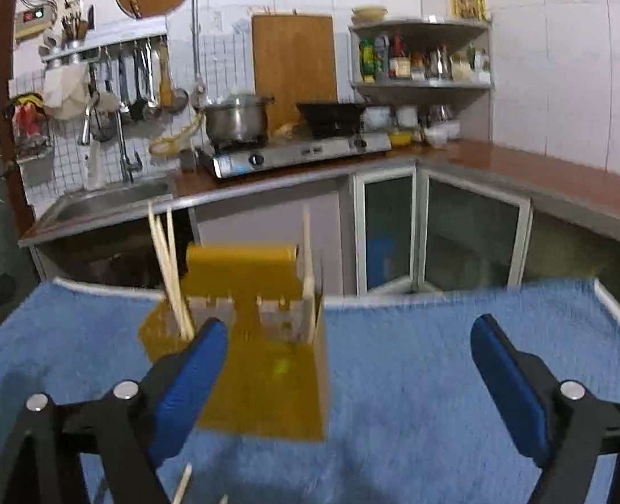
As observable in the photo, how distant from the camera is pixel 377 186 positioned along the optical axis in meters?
1.327

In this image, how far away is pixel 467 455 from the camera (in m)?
0.256

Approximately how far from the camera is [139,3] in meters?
1.112

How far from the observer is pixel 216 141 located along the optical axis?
1.234 meters

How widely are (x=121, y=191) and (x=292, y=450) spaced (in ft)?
4.089

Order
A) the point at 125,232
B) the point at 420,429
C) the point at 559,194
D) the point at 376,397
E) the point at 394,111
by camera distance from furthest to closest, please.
the point at 394,111 > the point at 125,232 > the point at 559,194 > the point at 376,397 > the point at 420,429

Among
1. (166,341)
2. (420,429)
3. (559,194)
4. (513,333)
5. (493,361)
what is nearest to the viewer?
(493,361)

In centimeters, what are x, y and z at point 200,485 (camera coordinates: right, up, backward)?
(-10.4, -21.2, -25.3)

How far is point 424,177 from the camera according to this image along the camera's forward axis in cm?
133.6

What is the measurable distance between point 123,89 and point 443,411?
1567 millimetres

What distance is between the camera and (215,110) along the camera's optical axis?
116.8 centimetres

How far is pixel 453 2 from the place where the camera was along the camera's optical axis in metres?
1.451

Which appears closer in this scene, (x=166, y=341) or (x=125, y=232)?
(x=166, y=341)

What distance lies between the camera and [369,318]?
46.2 cm

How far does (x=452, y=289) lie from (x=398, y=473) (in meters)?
1.288

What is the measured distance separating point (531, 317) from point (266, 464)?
0.384m

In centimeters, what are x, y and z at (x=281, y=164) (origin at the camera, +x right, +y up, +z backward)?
(-10.3, 30.4, -119.0)

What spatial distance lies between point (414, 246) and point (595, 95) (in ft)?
3.536

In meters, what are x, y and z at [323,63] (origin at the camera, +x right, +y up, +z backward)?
(0.053, 0.947, -1.583)

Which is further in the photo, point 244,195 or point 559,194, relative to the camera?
point 244,195

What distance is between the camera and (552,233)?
0.894 m

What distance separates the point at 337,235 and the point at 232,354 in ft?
3.873

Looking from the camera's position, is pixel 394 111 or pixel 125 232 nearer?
pixel 125 232
